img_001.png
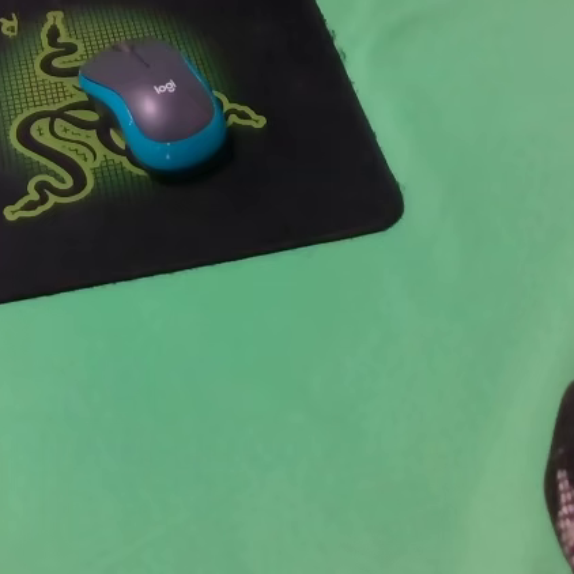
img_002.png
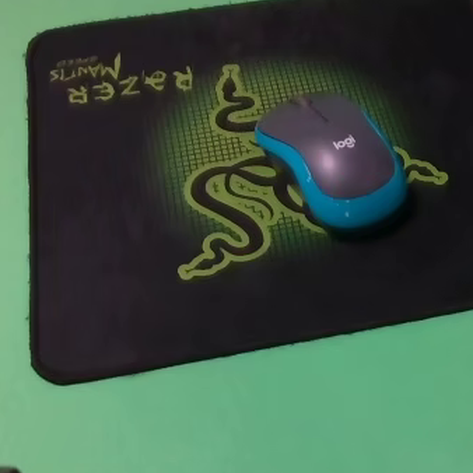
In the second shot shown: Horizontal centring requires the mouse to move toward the left.
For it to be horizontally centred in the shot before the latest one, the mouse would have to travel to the right.
